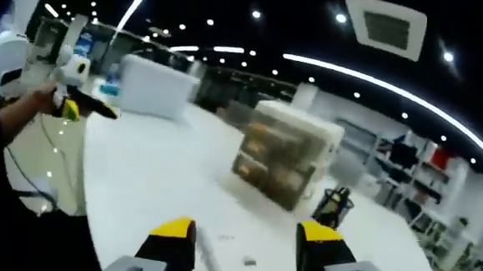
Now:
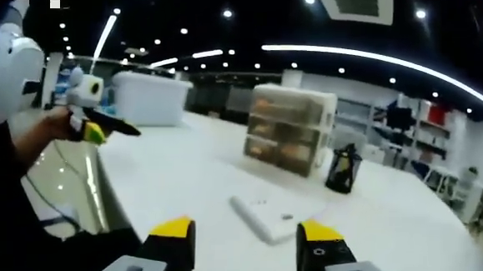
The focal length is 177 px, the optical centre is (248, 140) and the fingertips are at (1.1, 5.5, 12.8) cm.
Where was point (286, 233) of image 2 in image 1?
out of view
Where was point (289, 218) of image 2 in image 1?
[250, 264]
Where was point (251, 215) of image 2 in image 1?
[210, 251]
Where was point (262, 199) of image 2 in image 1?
[229, 234]
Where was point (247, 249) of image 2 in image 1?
out of view
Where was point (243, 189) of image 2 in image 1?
[216, 215]
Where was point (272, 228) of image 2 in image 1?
out of view
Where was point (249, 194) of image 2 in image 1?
[219, 223]
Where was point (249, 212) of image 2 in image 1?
[209, 246]
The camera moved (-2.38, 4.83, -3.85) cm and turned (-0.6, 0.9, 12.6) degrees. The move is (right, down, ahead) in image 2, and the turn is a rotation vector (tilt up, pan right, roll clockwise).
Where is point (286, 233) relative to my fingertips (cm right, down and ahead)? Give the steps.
Match in image 1: out of view, so can't triangulate
Depth by eye ≈ 21.0 cm
Right of the camera ≈ 5.1 cm
Down from the camera ≈ 12.4 cm
Offset = (right, down, depth) − fingertips = (5.1, 12.4, 21.0) − (1.1, 5.5, 12.8) = (4.0, 6.9, 8.2) cm
Is that point where the fingertips would close? no
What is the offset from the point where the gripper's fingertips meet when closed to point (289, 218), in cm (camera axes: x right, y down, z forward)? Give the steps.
Match in image 1: (250, 264)
Lens distortion: too large to triangulate
Depth by eye ≈ 24.4 cm
Right of the camera ≈ 6.1 cm
Down from the camera ≈ 11.9 cm
Offset = (right, down, depth) − fingertips = (6.1, 11.9, 24.4) − (1.1, 5.5, 12.8) = (5.0, 6.4, 11.6) cm
Is that point where the fingertips would close? no
